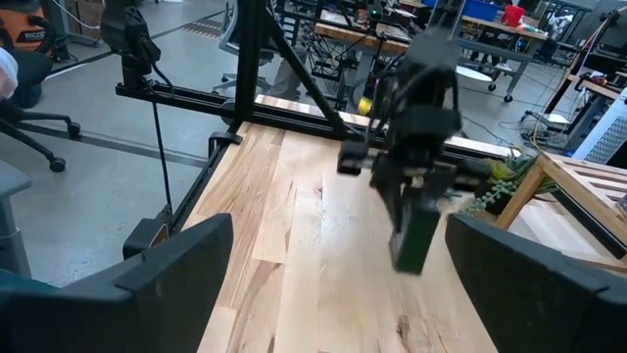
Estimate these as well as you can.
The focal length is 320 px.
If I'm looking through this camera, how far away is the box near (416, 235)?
~32.0 centimetres
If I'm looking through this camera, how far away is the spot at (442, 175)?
~36.7 centimetres
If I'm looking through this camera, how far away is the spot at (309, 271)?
~39.7 centimetres
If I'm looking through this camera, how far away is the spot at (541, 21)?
~434.1 centimetres
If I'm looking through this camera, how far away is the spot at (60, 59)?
~264.9 centimetres
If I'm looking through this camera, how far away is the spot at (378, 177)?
~38.6 centimetres
